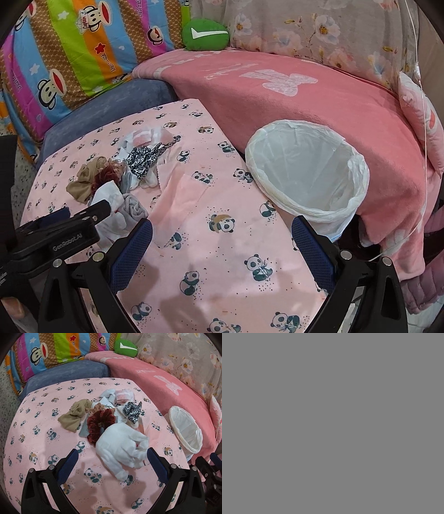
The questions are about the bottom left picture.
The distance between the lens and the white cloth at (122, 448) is 13.8cm.
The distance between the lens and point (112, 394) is 25.3cm.
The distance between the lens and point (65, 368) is 52.9cm.
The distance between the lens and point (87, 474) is 14.9cm.
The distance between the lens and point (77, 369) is 51.0cm.
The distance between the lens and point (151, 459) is 9.6cm.
